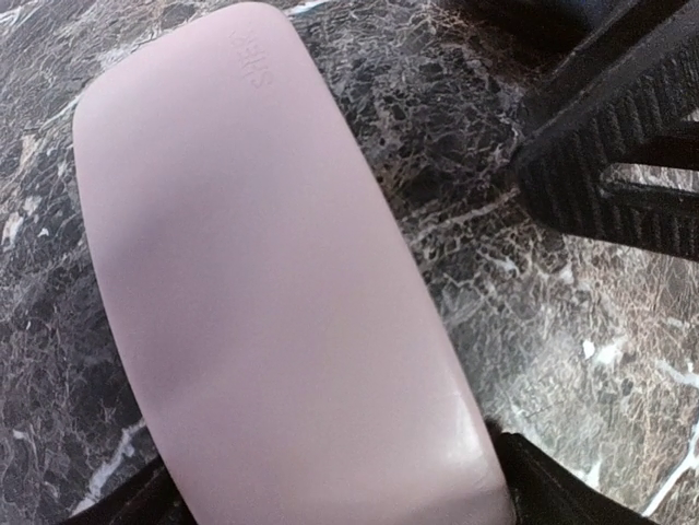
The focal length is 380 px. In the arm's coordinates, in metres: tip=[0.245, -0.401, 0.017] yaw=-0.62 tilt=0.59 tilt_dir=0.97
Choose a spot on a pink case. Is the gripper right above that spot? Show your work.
Pink case: pixel (304, 396)
Where the gripper would land: (349, 462)
Error right in the image ≈ -0.008 m
Error up in the image ≈ 0.024 m
Image right, in the arm's axes = (cos(yaw), sin(yaw)) = (cos(-0.62), sin(-0.62)) = (0.814, -0.581)
Image up, in the arm's axes = (-sin(yaw), cos(yaw)) = (0.581, 0.814)
Move = error right * image right + error up * image up = -0.008 * (0.814, -0.581) + 0.024 * (0.581, 0.814) = (0.007, 0.024) m
Target = tip + move = (0.245, -0.401) + (0.007, 0.024) = (0.252, -0.377) m
Length of the move = sqrt(0.007^2 + 0.024^2) = 0.025 m
Lined up (within 0.02 m)? 0.025 >= 0.02, so no
